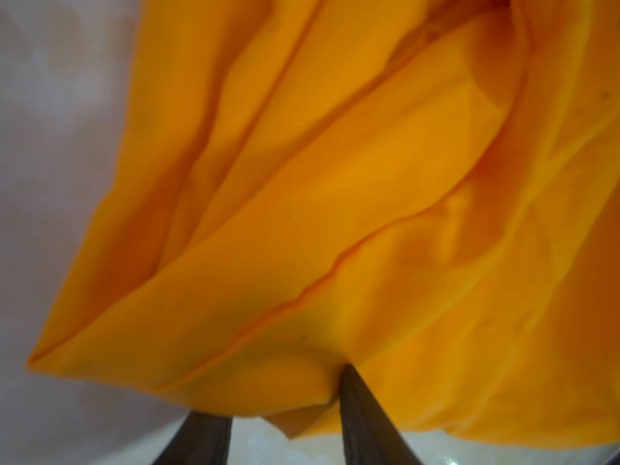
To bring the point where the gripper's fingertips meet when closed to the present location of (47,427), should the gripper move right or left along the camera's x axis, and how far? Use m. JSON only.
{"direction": "left", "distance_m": 0.069}

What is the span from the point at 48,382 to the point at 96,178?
0.058 m

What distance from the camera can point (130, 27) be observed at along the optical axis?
0.207ft

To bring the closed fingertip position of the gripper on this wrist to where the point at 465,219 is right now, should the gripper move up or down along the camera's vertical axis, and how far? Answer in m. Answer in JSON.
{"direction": "up", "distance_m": 0.055}

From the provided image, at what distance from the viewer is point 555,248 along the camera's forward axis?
109 millimetres

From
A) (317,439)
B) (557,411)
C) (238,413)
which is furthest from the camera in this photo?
(557,411)

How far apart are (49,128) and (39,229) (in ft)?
0.081

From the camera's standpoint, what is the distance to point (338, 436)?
120mm

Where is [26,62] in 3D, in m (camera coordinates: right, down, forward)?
(-0.068, -0.038, 0.056)

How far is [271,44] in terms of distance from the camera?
0.066 m

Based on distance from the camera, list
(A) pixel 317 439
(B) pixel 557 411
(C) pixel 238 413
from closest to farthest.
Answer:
(C) pixel 238 413, (A) pixel 317 439, (B) pixel 557 411

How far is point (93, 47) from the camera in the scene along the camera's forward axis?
6.1cm

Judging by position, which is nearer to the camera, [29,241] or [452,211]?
[29,241]

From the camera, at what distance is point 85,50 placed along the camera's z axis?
60mm

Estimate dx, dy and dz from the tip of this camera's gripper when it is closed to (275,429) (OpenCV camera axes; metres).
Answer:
(-0.005, 0.025, 0.013)

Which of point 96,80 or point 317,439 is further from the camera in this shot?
point 317,439

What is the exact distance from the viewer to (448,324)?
0.109m

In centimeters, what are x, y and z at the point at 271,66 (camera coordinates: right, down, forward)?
(-1.0, -4.0, 6.7)

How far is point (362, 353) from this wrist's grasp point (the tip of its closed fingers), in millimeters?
31

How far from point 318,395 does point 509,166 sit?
97 mm

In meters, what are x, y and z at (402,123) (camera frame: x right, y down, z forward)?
(0.025, -0.028, 0.075)

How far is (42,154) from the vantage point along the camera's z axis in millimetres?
60

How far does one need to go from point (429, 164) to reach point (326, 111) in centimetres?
3.5

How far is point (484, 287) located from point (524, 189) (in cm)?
3.7

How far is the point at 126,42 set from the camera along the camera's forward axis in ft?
0.208

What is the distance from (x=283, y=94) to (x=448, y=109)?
0.048m

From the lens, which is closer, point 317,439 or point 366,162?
point 366,162
